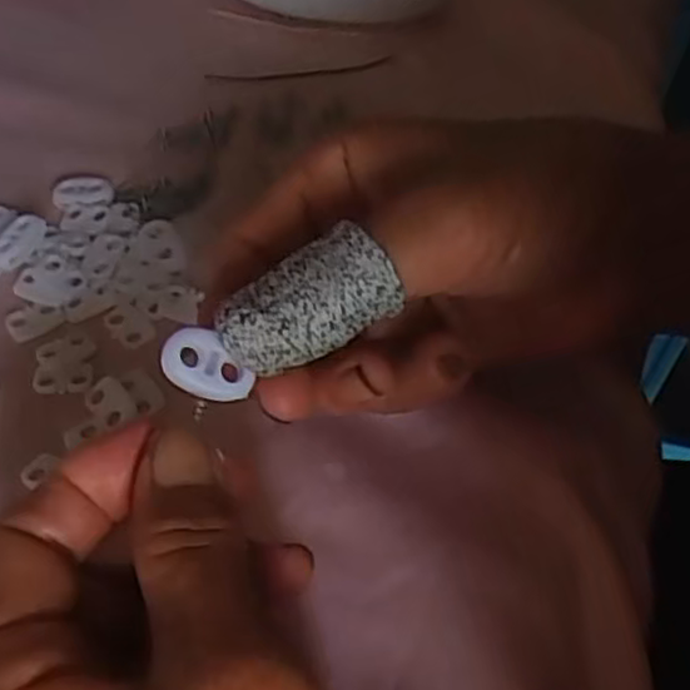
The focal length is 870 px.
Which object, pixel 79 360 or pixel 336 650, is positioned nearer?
pixel 336 650

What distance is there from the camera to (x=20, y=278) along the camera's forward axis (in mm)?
286

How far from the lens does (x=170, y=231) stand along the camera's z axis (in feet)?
0.983

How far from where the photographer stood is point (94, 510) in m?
0.186

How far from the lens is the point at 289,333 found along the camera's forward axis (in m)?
0.199

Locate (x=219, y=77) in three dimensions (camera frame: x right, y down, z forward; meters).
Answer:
(-0.052, -0.112, 0.359)

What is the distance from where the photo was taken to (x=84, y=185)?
31.4 centimetres

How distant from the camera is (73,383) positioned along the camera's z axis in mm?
266

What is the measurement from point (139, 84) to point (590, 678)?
274mm

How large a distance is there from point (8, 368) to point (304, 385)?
11.5 cm

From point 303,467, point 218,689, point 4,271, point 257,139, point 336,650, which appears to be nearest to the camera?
point 218,689

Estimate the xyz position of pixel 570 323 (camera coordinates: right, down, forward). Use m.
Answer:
(0.059, -0.006, 0.235)

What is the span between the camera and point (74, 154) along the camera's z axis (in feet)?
1.082

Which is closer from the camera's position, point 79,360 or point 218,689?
point 218,689

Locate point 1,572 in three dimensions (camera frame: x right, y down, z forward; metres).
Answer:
(-0.068, 0.045, 0.167)

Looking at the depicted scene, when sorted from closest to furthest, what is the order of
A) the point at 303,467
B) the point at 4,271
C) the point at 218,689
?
the point at 218,689
the point at 303,467
the point at 4,271

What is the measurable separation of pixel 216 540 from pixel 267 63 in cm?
25.0

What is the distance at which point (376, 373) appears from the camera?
219mm

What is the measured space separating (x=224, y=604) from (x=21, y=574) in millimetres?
43

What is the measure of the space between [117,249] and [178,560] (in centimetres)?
15.5

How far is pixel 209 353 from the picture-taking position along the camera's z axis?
20.1 cm

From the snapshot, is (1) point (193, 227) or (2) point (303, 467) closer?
(2) point (303, 467)
